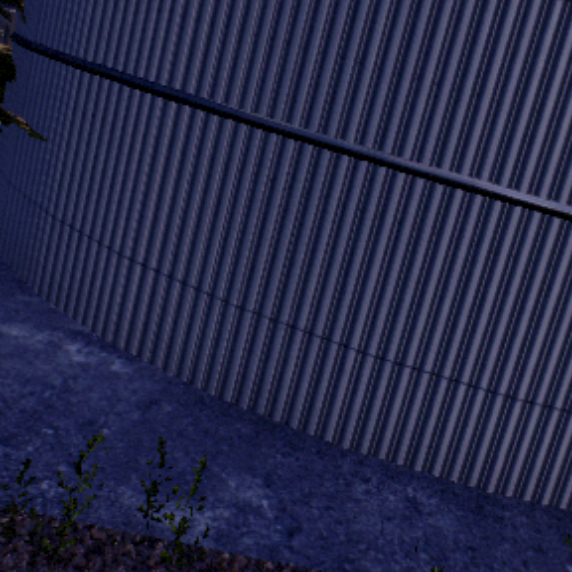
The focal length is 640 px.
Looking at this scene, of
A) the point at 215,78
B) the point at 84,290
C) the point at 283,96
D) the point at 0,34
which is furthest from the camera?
the point at 0,34

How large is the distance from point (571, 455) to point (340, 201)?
329 cm

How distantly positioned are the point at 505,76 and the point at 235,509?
4163 millimetres

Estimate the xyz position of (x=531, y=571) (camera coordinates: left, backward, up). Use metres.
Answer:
(-2.00, -5.04, -2.30)

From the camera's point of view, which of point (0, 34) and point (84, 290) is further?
point (0, 34)

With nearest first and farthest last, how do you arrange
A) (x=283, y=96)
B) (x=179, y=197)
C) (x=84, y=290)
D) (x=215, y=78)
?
(x=283, y=96), (x=215, y=78), (x=179, y=197), (x=84, y=290)

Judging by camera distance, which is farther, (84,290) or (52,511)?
(84,290)

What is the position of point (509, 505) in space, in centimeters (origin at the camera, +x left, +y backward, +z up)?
(-213, -588, -206)

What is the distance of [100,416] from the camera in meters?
6.17

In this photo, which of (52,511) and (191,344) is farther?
(191,344)

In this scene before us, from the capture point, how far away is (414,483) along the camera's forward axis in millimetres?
5966

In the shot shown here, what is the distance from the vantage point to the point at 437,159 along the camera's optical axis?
5479mm

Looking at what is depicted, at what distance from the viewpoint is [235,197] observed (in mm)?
6442

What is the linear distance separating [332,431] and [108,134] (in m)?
4.04

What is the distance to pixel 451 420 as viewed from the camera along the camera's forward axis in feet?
19.6

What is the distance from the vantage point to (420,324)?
5870mm

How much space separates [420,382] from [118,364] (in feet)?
10.3

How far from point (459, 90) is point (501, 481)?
372cm

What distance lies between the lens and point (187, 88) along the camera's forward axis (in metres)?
6.61

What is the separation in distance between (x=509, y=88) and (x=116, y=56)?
4339 millimetres

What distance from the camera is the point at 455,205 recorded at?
5.52 metres

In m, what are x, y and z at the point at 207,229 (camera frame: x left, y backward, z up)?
(0.72, -6.68, 0.60)

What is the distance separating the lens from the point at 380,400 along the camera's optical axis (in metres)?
6.15
